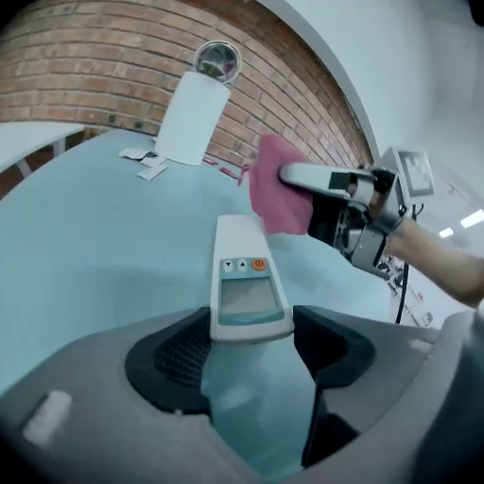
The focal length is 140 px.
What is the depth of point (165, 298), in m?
0.093
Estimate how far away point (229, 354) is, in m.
0.090
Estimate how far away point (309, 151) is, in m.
0.738
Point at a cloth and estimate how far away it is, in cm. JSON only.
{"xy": [275, 184], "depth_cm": 16.3}
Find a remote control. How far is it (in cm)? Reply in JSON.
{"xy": [242, 283], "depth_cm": 10.1}
